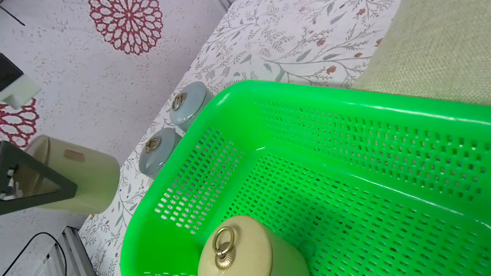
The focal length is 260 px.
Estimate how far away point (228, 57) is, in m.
0.626
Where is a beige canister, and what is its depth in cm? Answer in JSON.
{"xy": [252, 267], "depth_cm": 21.5}
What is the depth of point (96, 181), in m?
0.314
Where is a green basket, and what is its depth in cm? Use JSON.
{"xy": [467, 210], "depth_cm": 23.0}
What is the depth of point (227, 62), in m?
0.618
